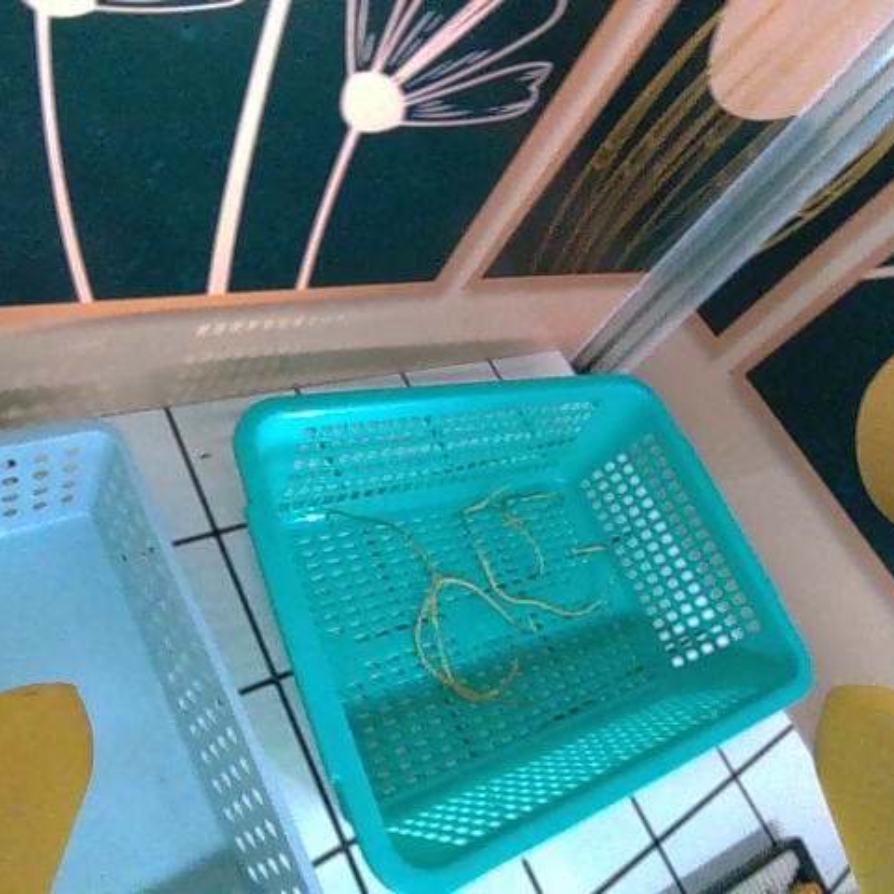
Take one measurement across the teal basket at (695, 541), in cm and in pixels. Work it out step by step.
Physical size ~ 25.9 cm
Opposite edges: (395, 391), (612, 803)
Size in the image = sqrt((612 - 395)**2 + (803 - 391)**2) = 466 px
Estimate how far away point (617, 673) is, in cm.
55.1
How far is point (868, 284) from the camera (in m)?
0.574
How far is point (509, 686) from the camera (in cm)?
50.4
